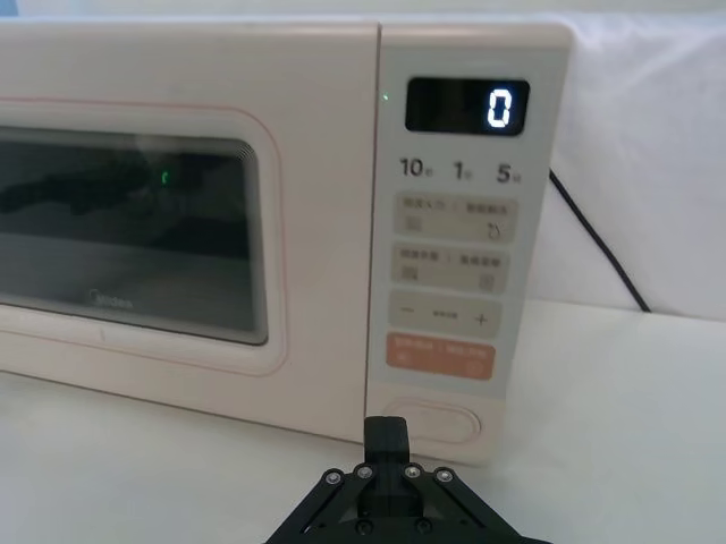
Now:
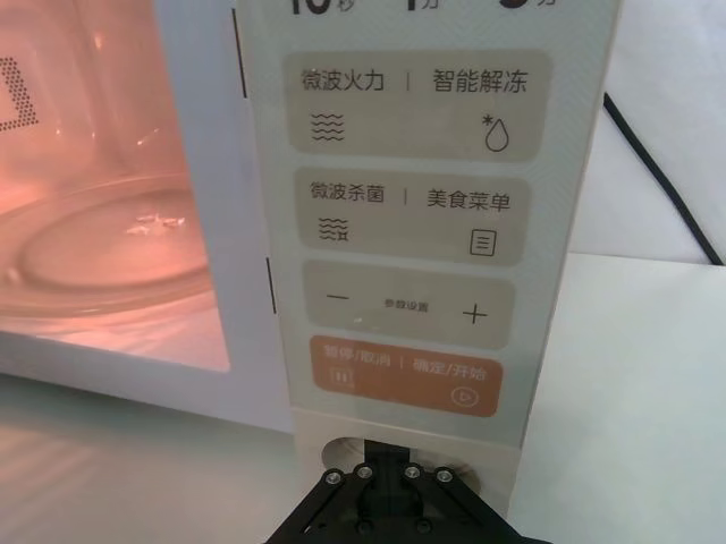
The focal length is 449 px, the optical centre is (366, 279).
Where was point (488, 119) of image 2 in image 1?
[490, 225]
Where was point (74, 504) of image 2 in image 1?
[203, 453]
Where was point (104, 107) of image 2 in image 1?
hidden
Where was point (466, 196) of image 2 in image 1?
[479, 259]
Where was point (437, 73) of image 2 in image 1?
[468, 204]
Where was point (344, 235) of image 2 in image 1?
[415, 276]
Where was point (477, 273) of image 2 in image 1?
[483, 297]
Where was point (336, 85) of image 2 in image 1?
[420, 206]
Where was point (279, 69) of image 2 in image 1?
[393, 196]
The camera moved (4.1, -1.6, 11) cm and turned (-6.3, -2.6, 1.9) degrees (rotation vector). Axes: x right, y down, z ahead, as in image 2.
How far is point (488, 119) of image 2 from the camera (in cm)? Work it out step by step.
Match in image 1: (490, 225)
Lens distortion: small
Corrected for the turn = (490, 225) rotated by (6.3, 2.6, -1.9) degrees = (512, 168)
Parallax in y = 168 - 119 = 49 px
Pixels from centre = 168 - 279 = -111 px
Depth = (focal length × move down - pixels from centre × move ahead) / parallax = (449 × (-1.6) - (-111) × 11) / 49 = (-718.4 - (-1221)) / 49 = 502.6 / 49 = 10.3 cm
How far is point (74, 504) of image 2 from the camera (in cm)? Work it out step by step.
Match in image 1: (203, 453)
Lens distortion: small
Corrected for the turn = (203, 453) rotated by (6.3, 2.6, -1.9) degrees = (236, 401)
Parallax in x = 236 - 74 = 162 px
Pixels from centre = 236 - 366 = -130 px
Depth = (focal length × move right - pixels from centre × move ahead) / parallax = (449 × 4.1 - (-130) × 11) / 162 = (1840.9 - (-1430)) / 162 = 3270.9 / 162 = 20.2 cm
